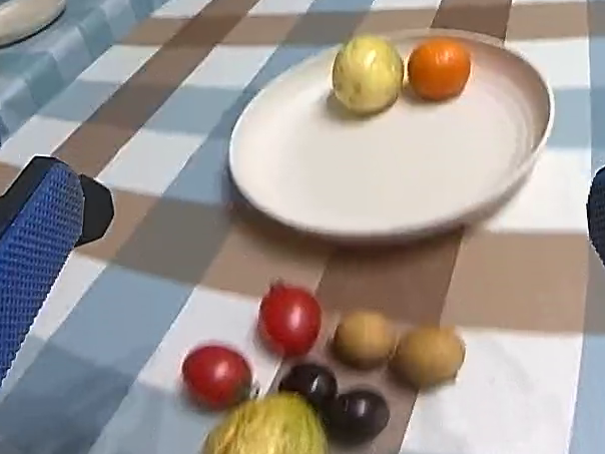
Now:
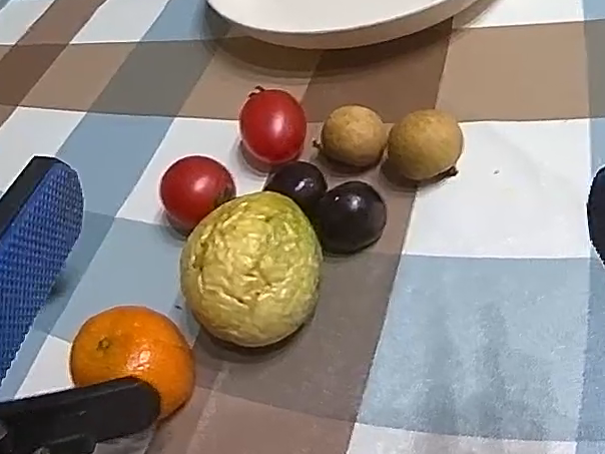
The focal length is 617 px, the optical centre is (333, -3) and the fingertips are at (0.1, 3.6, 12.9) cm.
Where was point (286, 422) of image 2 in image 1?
out of view
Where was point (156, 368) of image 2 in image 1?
out of view
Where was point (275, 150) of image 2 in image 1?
[291, 343]
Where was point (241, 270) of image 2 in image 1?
out of view
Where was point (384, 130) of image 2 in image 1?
[392, 339]
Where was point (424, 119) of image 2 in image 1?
[430, 338]
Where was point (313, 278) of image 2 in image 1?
out of view
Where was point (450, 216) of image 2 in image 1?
[445, 419]
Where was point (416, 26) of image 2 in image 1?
[429, 233]
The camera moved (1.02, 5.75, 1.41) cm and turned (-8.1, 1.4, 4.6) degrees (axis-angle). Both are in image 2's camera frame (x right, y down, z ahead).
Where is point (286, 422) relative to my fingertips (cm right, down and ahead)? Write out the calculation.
Match in image 1: out of view, so can't triangulate
Depth by eye ≈ 16.3 cm
Right of the camera ≈ -1.5 cm
Down from the camera ≈ 13.7 cm
Offset = (right, down, depth) − fingertips = (-1.5, 13.7, 16.3) − (0.1, 3.6, 12.9) = (-1.6, 10.1, 3.4) cm
Is that point where the fingertips would close? no
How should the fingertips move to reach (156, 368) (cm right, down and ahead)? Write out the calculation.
Match in image 1: out of view, so can't triangulate
Depth by eye ≈ 16.3 cm
Right of the camera ≈ -5.6 cm
Down from the camera ≈ 11.7 cm
Offset = (right, down, depth) − fingertips = (-5.6, 11.7, 16.3) − (0.1, 3.6, 12.9) = (-5.7, 8.1, 3.4) cm
Is that point where the fingertips would close? no
